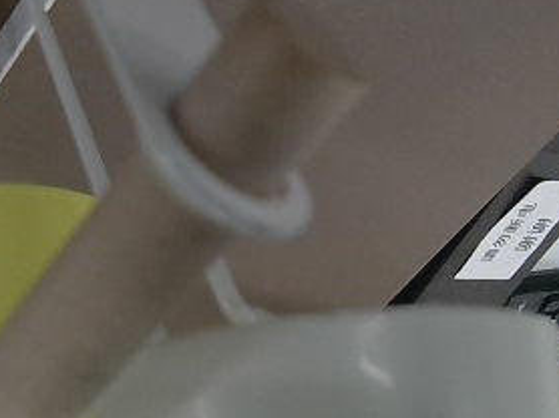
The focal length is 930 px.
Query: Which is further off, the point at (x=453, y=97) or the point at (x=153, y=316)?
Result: The point at (x=453, y=97)
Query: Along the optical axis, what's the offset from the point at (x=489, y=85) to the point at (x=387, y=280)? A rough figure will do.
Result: Around 3 inches
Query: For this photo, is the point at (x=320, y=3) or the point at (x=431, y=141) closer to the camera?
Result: The point at (x=320, y=3)
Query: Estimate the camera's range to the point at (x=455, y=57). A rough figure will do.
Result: Around 14 inches
